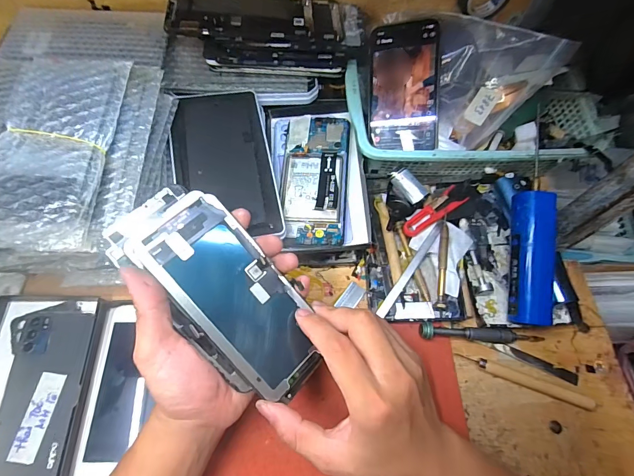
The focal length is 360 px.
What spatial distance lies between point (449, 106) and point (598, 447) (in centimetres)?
36.1

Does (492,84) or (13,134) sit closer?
(13,134)

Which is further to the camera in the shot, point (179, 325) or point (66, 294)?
point (66, 294)

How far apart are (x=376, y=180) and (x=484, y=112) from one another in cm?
13.9

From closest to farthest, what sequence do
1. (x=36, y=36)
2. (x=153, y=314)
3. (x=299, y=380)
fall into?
1. (x=153, y=314)
2. (x=299, y=380)
3. (x=36, y=36)

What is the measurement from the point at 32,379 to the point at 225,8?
0.44m

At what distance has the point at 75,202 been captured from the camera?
257 millimetres

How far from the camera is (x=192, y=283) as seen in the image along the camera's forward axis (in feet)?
0.84

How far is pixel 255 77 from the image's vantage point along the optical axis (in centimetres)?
41.5

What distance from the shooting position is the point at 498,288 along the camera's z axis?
39.0cm

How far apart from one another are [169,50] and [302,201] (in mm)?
247

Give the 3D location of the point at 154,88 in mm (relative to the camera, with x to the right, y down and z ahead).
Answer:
(-152, -140, 332)

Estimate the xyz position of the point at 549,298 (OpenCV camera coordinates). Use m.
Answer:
(0.226, 0.059, 0.352)

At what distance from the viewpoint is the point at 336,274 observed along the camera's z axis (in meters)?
0.40

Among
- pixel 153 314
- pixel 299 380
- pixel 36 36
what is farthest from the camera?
pixel 36 36

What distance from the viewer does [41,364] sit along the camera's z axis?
1.101ft

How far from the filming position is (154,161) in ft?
1.10

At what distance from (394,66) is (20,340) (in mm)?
480

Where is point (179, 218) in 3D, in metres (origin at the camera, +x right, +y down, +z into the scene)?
(-0.101, -0.014, 0.259)

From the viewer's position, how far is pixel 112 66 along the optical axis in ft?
1.02

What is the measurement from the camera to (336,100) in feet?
1.51

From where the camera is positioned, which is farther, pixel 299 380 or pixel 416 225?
pixel 416 225

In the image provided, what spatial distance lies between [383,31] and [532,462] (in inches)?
17.67
